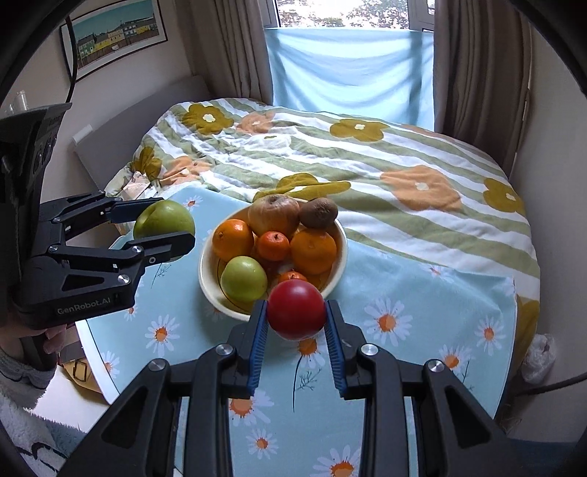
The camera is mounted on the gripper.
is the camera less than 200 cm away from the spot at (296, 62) Yes.
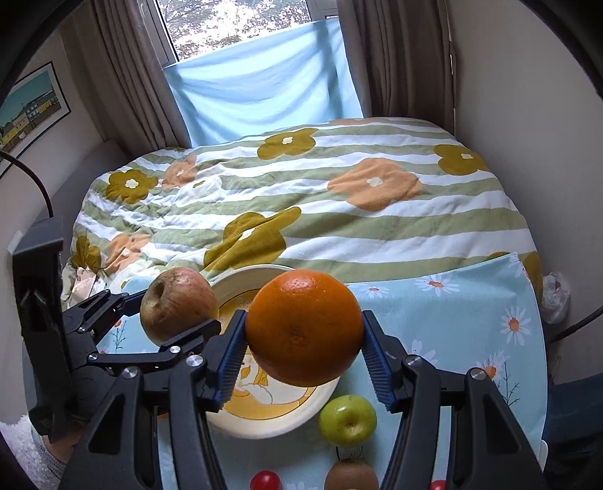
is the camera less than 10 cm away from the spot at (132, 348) No.
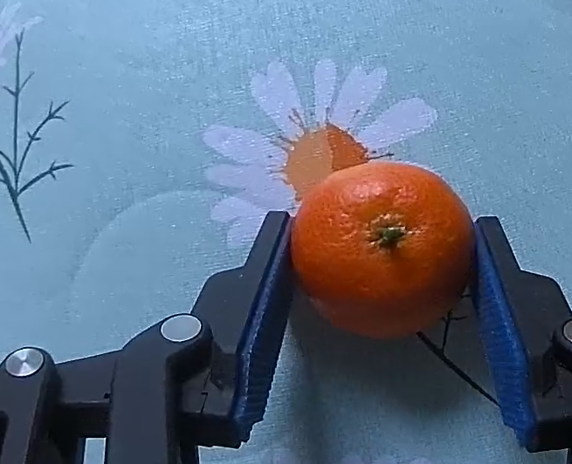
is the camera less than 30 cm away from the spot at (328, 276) Yes.
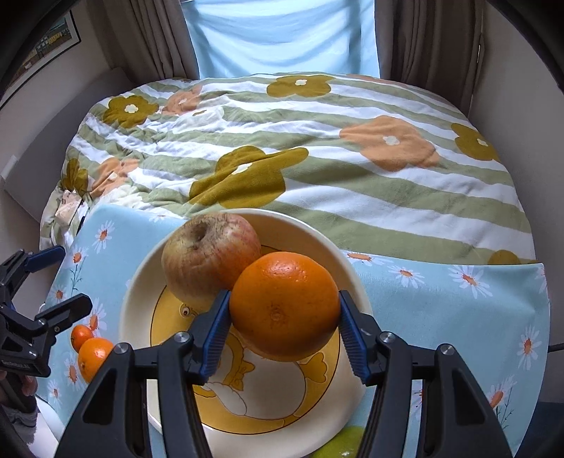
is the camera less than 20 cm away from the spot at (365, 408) Yes.
